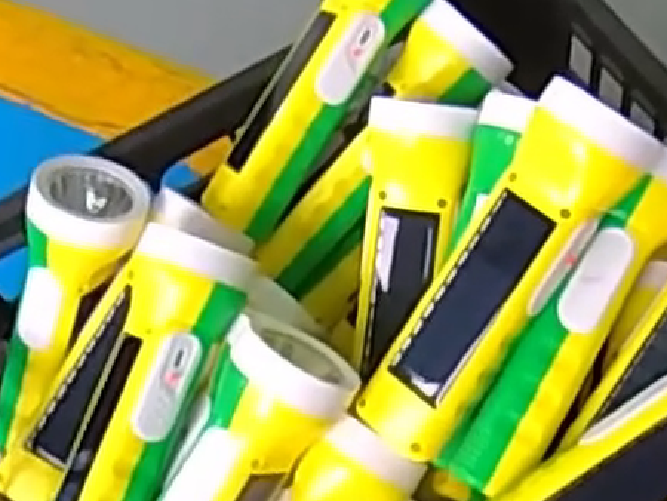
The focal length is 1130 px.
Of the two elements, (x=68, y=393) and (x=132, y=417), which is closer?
(x=132, y=417)

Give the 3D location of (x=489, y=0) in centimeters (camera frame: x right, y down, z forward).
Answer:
(8.8, -14.2, 63.4)

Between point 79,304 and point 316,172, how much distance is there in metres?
0.133

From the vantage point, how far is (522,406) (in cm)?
46.6

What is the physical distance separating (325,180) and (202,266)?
9.6cm

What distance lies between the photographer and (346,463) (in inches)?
19.12

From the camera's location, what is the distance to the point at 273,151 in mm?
566

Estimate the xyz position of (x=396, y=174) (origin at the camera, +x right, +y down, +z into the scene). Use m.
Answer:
(0.030, -0.036, 0.527)

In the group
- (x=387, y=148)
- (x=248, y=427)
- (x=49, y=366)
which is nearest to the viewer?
(x=248, y=427)

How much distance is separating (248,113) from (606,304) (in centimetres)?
22.6

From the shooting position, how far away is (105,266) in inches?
22.04

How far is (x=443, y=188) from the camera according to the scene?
52.2cm

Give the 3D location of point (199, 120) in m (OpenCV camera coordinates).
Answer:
(-0.070, -0.069, 0.612)

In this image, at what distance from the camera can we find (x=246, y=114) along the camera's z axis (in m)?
0.599

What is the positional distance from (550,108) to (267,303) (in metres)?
0.182

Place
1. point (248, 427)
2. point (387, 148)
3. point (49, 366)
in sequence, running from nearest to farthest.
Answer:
point (248, 427)
point (387, 148)
point (49, 366)

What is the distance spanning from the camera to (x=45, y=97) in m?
0.806

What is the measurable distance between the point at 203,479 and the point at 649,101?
0.952ft

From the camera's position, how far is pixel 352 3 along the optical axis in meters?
0.561

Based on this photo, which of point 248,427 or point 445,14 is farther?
point 445,14

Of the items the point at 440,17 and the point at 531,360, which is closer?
the point at 531,360

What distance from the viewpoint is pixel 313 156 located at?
22.68 inches

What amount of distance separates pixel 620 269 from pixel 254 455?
17.0cm
